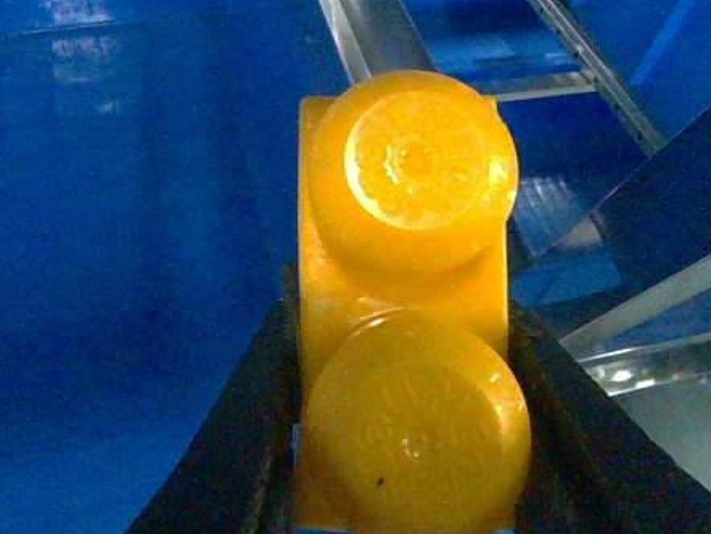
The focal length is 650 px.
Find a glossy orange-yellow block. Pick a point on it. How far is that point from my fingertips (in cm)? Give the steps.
Where the fingertips would meet: at (394, 329), depth ≈ 10.0 cm
Glossy orange-yellow block: at (412, 462), depth ≈ 7.3 cm
Forward = object depth − fingertip depth = 7.3 − 10.0 = -2.7 cm
Right of the fingertips ≈ 0.0 cm
Down from the fingertips ≈ 0.9 cm
Distance = √(forward² + right² + down²) = √((-2.7)² + 0.0² + 0.9²) = 2.8 cm
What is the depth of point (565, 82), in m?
0.583
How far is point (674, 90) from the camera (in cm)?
46.4
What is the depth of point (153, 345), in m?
0.341
